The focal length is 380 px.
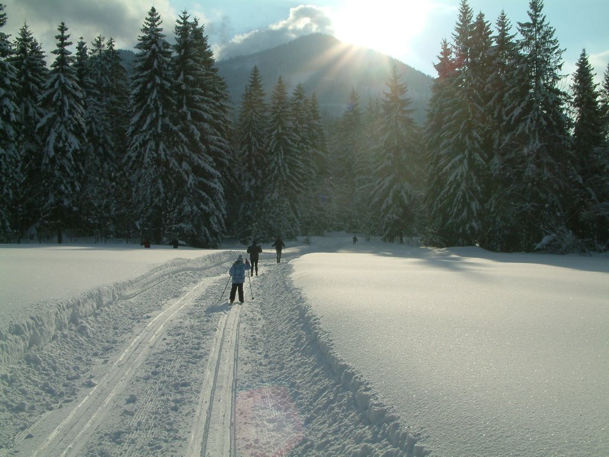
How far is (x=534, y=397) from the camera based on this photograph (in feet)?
14.5

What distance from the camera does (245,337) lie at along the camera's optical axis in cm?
910

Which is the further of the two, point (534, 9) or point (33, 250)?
point (534, 9)

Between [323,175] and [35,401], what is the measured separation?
4850cm

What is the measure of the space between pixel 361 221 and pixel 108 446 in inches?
1950

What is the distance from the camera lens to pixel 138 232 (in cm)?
3694

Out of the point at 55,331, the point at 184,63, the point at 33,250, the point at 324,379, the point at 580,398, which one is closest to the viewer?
the point at 580,398

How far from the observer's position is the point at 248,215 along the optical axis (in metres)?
41.4

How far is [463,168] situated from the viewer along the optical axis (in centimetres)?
2653

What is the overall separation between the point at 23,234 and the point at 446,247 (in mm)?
35301

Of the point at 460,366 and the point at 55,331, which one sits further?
the point at 55,331

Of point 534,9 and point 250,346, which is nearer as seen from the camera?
point 250,346

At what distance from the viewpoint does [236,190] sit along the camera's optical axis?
41.1m

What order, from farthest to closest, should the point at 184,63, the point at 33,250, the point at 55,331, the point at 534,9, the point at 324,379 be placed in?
the point at 184,63
the point at 534,9
the point at 33,250
the point at 55,331
the point at 324,379

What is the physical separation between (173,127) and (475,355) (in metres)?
28.3

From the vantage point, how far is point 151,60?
29172mm

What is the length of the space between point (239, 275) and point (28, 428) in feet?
27.0

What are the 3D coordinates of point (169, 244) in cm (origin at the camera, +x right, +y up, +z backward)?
(-1057, -124, -2997)

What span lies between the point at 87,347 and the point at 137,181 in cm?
2432

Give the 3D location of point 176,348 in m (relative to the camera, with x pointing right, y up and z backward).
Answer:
(-2.68, -2.50, -7.98)

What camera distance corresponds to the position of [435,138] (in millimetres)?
30562

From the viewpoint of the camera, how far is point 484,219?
27266mm

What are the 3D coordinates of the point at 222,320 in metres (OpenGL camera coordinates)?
(-2.24, -2.52, -10.46)
